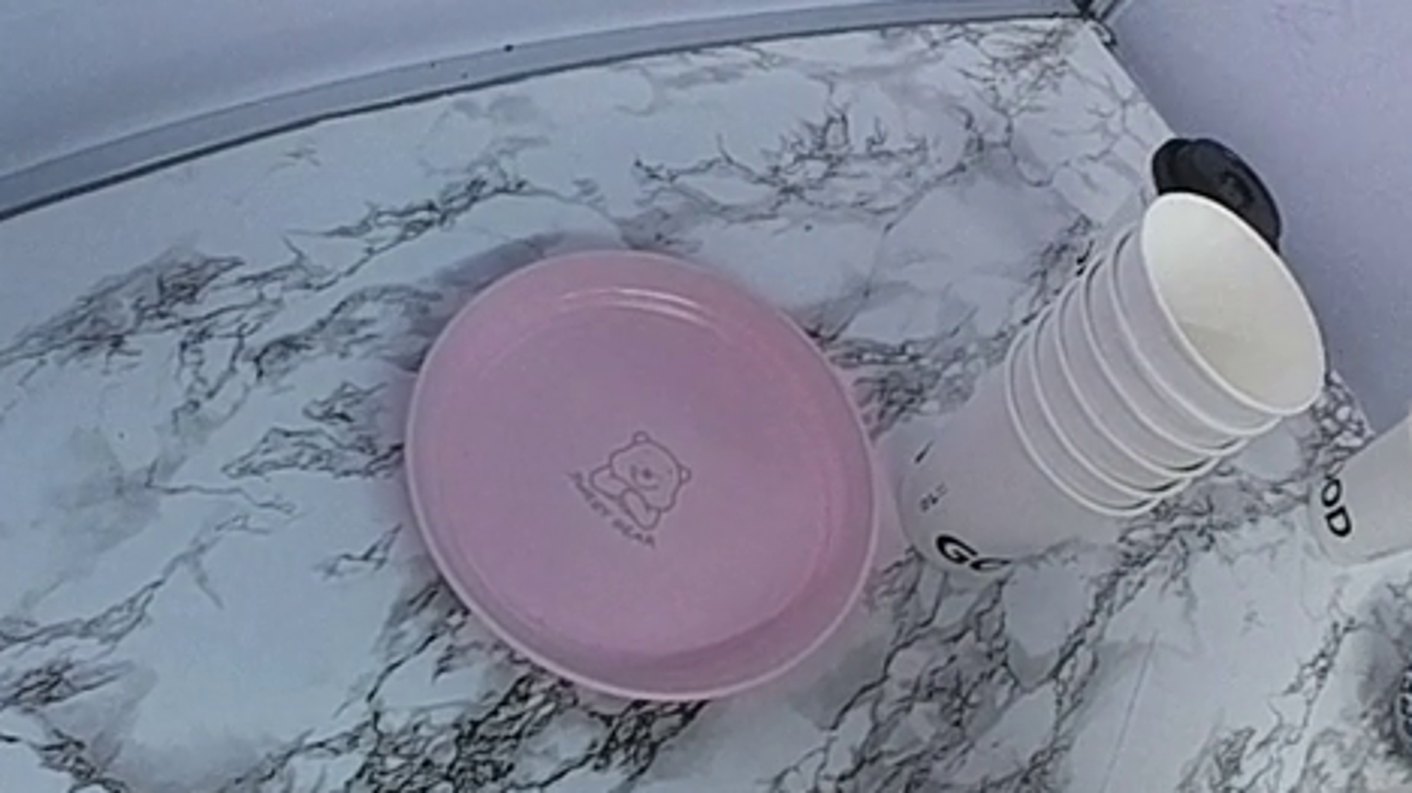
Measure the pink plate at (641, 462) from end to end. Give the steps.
True size ≈ 19.7 cm
Opposite edges: (469, 305), (813, 648)
Size in the image = √((813 − 469)² + (648 − 305)²) = 486 px
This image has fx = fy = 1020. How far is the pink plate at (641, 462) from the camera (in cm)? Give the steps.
Depth = focal length × true size / size in the image = 1020 × 19.7 / 486 = 41.3 cm
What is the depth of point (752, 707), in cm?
40.8
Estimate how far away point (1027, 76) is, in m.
0.664
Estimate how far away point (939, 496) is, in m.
0.432
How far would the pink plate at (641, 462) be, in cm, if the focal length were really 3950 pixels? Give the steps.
Depth = focal length × true size / size in the image = 3950 × 19.7 / 486 = 160.1 cm
